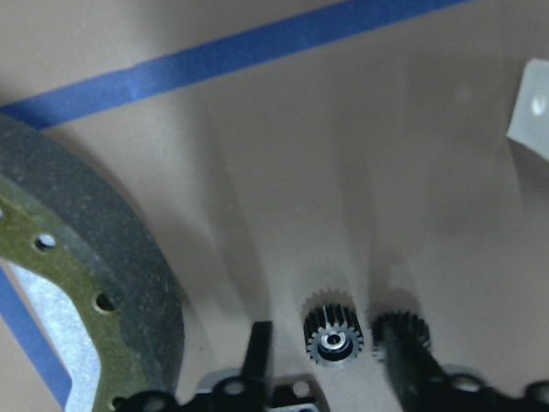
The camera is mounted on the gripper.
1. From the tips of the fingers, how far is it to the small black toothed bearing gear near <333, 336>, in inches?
Roughly 0.2 in.
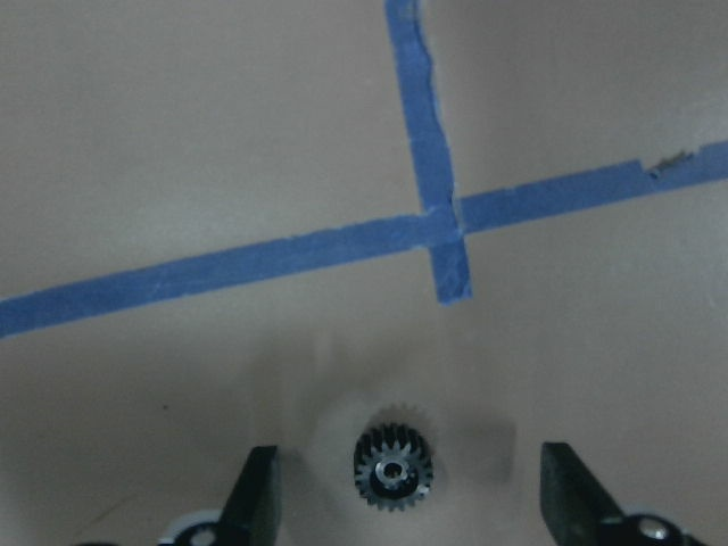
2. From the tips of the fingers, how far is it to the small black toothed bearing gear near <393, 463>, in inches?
Roughly 0.5 in.
